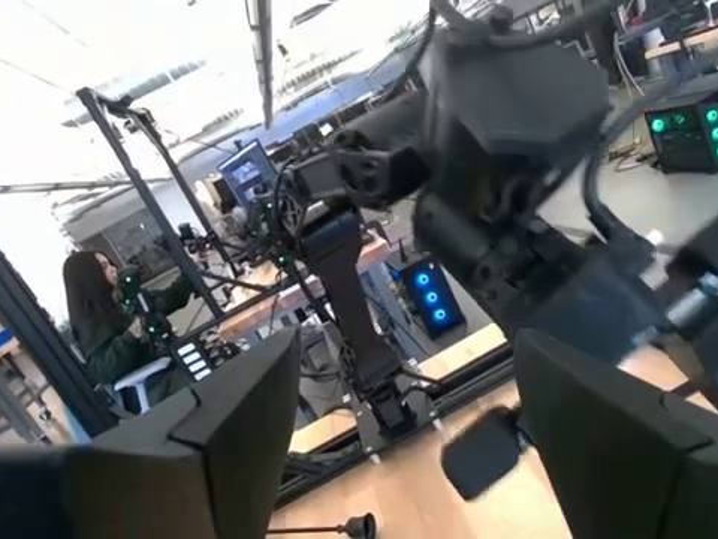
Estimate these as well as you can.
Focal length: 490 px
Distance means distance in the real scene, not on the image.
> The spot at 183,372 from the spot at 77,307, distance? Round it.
about 67 centimeters
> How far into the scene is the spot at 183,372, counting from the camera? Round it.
about 210 centimeters
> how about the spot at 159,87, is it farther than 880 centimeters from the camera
no
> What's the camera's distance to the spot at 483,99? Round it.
about 20 centimeters
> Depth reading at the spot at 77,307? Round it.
about 231 centimeters
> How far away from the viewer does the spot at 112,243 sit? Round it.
about 440 centimeters
